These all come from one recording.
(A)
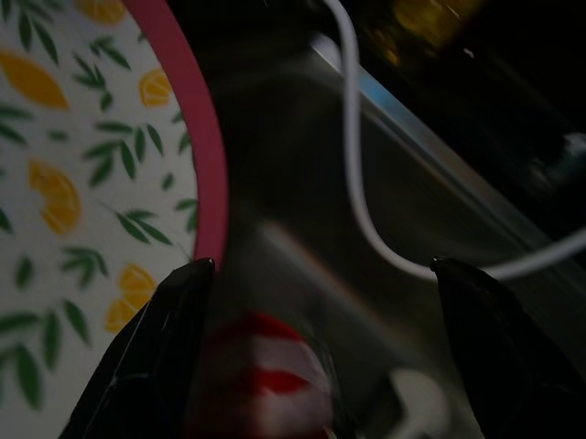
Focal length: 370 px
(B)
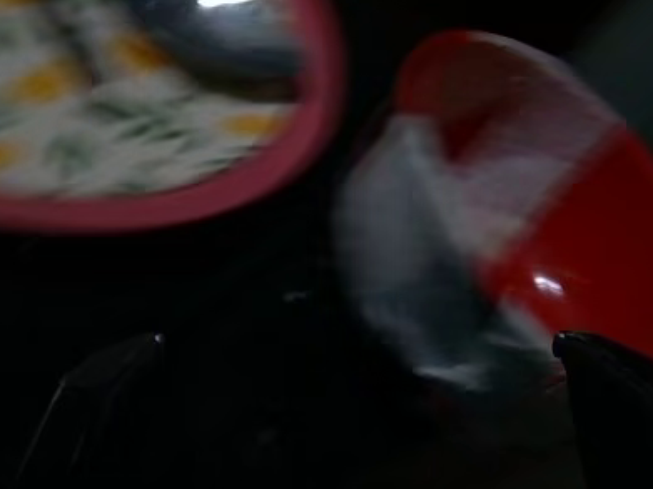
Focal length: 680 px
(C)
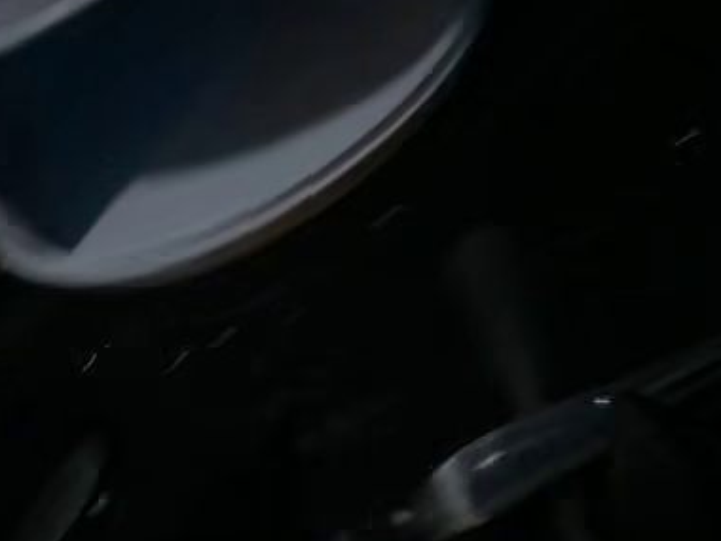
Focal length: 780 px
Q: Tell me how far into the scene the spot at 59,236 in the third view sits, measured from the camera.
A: ~10.5 inches
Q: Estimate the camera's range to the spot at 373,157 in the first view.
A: ~13.1 inches
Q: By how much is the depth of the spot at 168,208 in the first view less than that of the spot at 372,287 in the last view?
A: 3.8 inches
